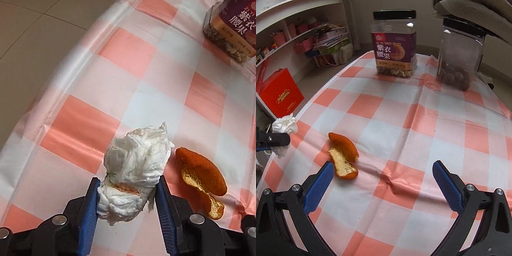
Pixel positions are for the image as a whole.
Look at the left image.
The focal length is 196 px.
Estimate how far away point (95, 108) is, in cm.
18.2
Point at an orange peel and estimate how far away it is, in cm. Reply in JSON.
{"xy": [202, 176], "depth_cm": 18.5}
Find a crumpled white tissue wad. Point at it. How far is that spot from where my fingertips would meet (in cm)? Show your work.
Where the fingertips would meet: pixel (127, 186), depth: about 13.1 cm
Crumpled white tissue wad: pixel (135, 166), depth: about 10.4 cm
Ahead = object depth - fingertip depth = 10.4 - 13.1 = -2.7 cm
Right of the fingertips: about 0.4 cm
Down from the fingertips: about -1.8 cm
Straight-line distance = sqrt(ahead^2 + right^2 + down^2) = sqrt((-2.7)^2 + 0.4^2 + (-1.8)^2) = 3.3 cm
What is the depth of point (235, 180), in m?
0.208
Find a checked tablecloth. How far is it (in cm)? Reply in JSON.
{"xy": [164, 78], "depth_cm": 21.6}
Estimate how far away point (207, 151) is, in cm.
20.7
